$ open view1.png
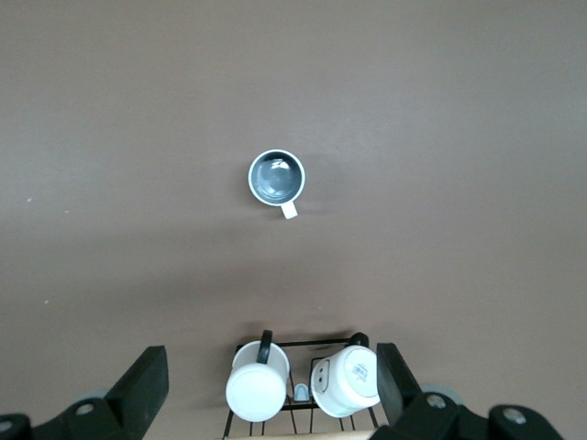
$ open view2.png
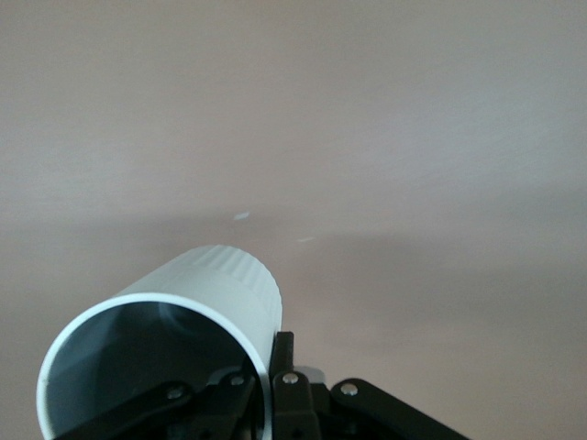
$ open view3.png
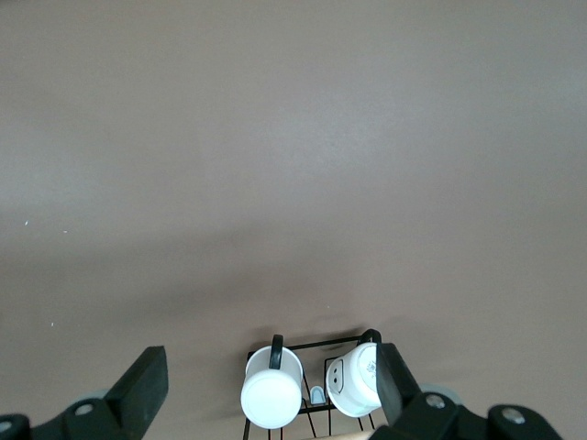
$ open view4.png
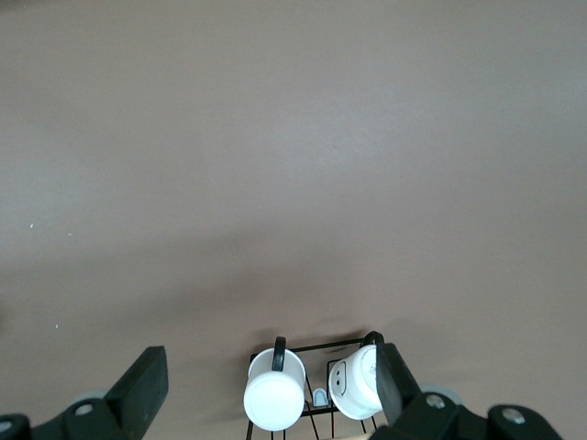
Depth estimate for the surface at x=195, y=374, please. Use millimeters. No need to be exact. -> 656 millimetres
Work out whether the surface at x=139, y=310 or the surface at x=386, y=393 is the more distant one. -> the surface at x=139, y=310
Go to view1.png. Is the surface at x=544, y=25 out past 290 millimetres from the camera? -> yes
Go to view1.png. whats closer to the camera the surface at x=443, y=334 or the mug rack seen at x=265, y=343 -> the mug rack seen at x=265, y=343
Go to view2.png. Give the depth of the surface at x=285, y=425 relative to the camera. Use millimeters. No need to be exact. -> 88 millimetres
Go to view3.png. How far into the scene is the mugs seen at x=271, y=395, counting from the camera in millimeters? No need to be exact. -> 495 millimetres
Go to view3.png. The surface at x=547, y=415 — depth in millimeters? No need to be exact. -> 685 millimetres
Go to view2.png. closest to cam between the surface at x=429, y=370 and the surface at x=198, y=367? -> the surface at x=198, y=367
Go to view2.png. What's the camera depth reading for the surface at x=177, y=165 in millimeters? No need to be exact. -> 339 millimetres
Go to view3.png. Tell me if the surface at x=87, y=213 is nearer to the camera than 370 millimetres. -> no
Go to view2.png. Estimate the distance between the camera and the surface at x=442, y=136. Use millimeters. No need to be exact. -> 324 millimetres
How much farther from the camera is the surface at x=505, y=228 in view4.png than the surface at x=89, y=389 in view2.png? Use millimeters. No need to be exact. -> 482 millimetres
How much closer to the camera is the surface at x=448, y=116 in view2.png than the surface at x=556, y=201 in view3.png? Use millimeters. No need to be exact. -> 305 millimetres
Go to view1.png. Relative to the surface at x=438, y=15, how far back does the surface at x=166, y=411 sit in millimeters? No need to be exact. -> 93 millimetres
